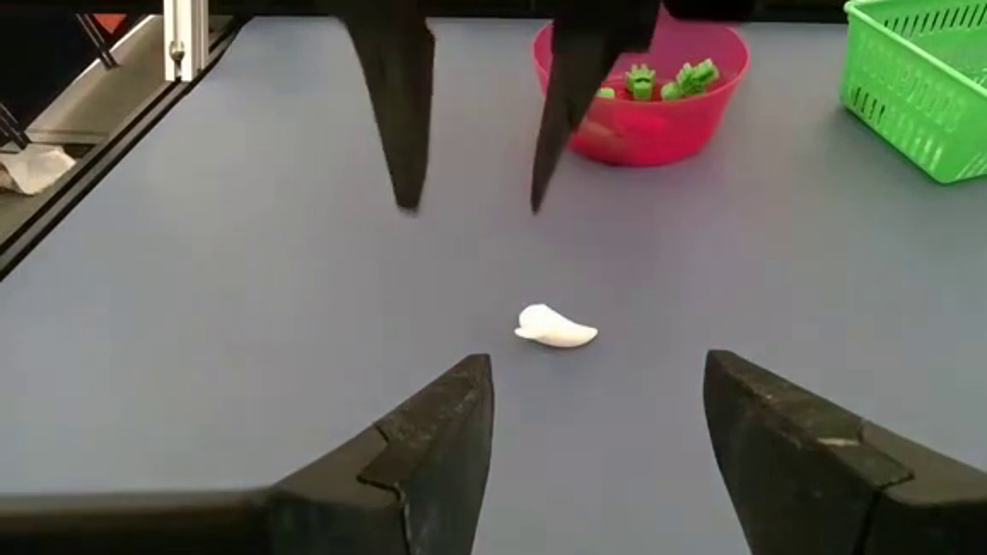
Is the pink bowl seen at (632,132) leftwards compared to the claw?
Options: No | Yes
No
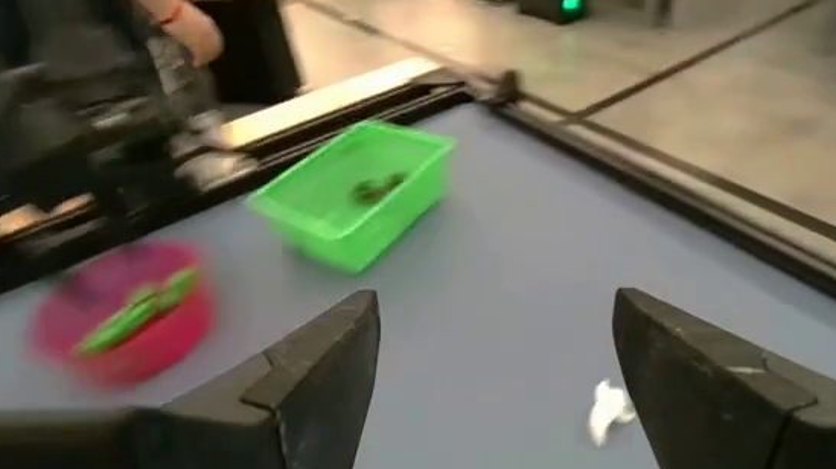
Is the pink bowl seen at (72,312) leftwards compared to the claw?
Options: Yes | No
Yes
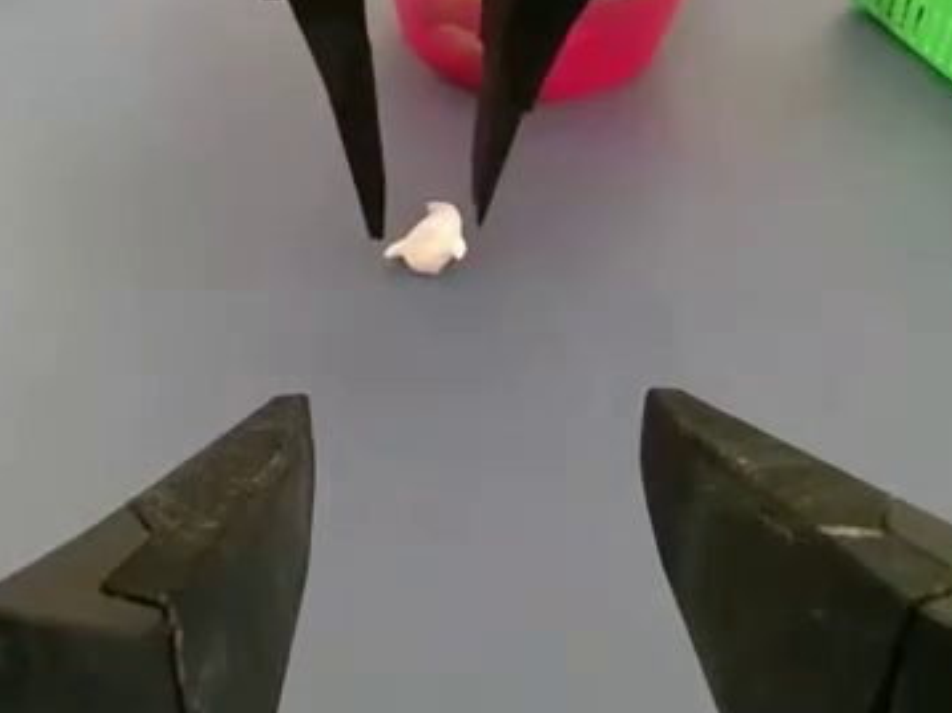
Is the pink bowl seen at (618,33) leftwards compared to the claw?
Options: Yes | No
No
